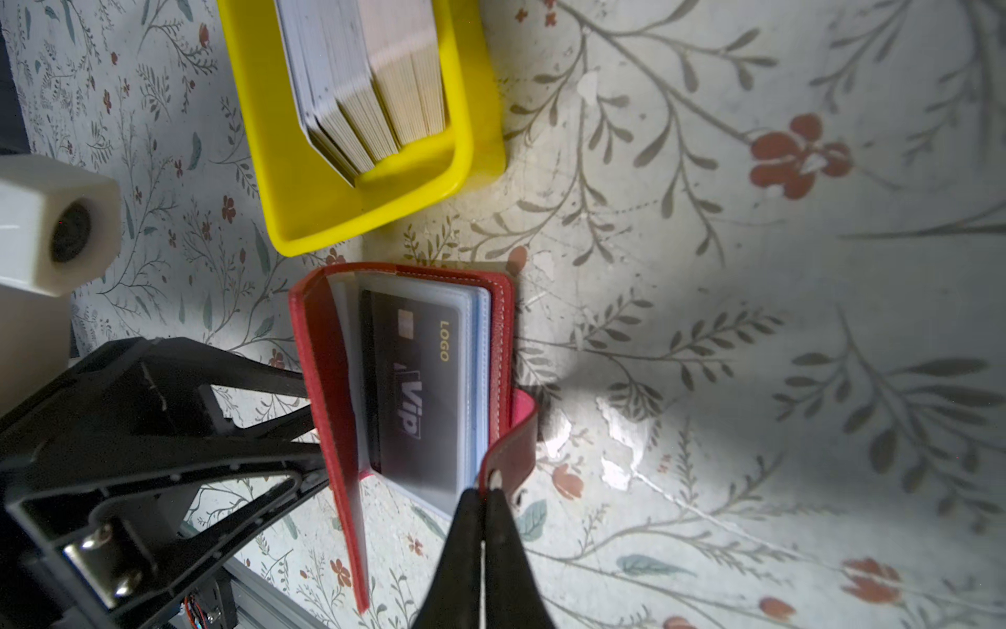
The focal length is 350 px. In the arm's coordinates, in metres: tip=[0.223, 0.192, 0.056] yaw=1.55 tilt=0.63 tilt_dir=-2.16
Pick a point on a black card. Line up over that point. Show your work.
Black card: at (417, 374)
Spot straight below the gripper: (521, 461)
Offset right in the image ≈ -0.048 m
Offset up in the image ≈ 0.018 m
Image right, in the arm's axes = (cos(yaw), sin(yaw)) = (cos(1.55), sin(1.55)) = (0.021, 1.000)
Image up, in the arm's axes = (-sin(yaw), cos(yaw)) = (-1.000, 0.021)
Move = offset right × image right + offset up × image up = -0.048 × (0.021, 1.000) + 0.018 × (-1.000, 0.021) = (-0.019, -0.048) m
Target = tip + move = (0.223, 0.192) + (-0.019, -0.048) = (0.204, 0.144) m
Length of the move = √((-0.019)² + (-0.048)²) = 0.052 m
Lined up to begin with (within 0.02 m)? 0.052 ≥ 0.02, so no
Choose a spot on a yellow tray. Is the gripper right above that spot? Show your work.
Yellow tray: at (316, 210)
Spot straight below the gripper: (521, 461)
Offset right in the image ≈ -0.091 m
Offset up in the image ≈ 0.079 m
Image right, in the arm's axes = (cos(yaw), sin(yaw)) = (cos(1.55), sin(1.55)) = (0.021, 1.000)
Image up, in the arm's axes = (-sin(yaw), cos(yaw)) = (-1.000, 0.021)
Move = offset right × image right + offset up × image up = -0.091 × (0.021, 1.000) + 0.079 × (-1.000, 0.021) = (-0.081, -0.089) m
Target = tip + move = (0.223, 0.192) + (-0.081, -0.089) = (0.142, 0.103) m
Length of the move = √((-0.081)² + (-0.089)²) = 0.120 m
Lined up (within 0.02 m)? 0.120 ≥ 0.02, so no
